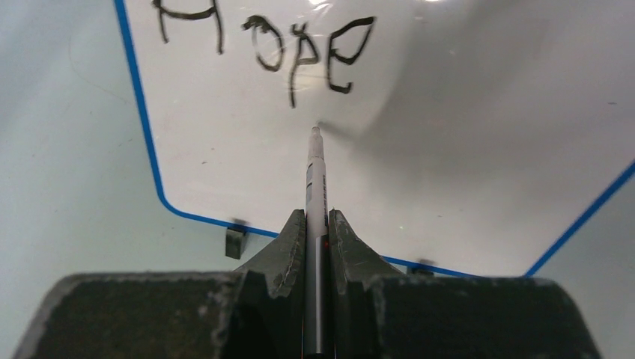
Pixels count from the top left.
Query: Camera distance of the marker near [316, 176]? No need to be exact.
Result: 16 cm.
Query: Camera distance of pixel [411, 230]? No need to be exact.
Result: 24 cm.
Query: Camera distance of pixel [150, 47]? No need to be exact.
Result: 18 cm.
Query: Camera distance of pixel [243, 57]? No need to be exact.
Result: 18 cm.
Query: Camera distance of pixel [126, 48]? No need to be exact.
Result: 18 cm.
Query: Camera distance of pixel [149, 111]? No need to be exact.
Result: 21 cm.
